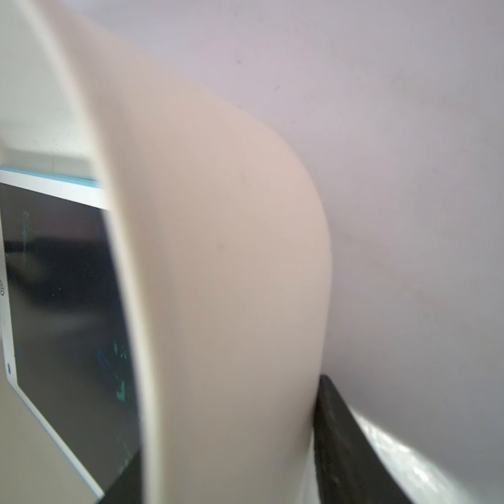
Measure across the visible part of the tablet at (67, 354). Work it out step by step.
True size ≈ 18.9 cm
Edge pixels: (44, 173), (83, 478)
Size in pixels = √((83 − 44)² + (478 − 173)²) = 307 px
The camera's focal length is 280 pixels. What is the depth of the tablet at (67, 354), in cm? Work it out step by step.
Distance from the camera = focal length × true size / size in pixels = 280 × 18.9 / 307 = 17.2 cm
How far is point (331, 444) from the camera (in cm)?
7.4
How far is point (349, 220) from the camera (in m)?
0.087
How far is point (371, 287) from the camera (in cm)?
8.6
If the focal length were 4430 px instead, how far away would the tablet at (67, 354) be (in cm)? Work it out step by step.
Distance from the camera = focal length × true size / size in pixels = 4430 × 18.9 / 307 = 272.7 cm
